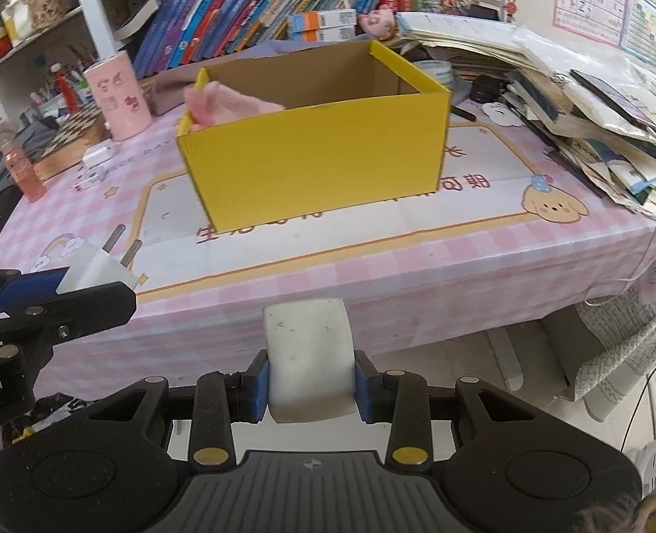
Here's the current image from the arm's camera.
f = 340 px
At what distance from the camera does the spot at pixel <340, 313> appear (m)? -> Around 0.149 meters.
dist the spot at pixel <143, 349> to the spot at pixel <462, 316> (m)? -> Estimated: 0.353 meters.
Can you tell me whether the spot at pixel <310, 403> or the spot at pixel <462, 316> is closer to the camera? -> The spot at pixel <310, 403> is closer to the camera.
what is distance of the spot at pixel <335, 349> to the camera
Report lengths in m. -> About 0.135 meters from the camera.
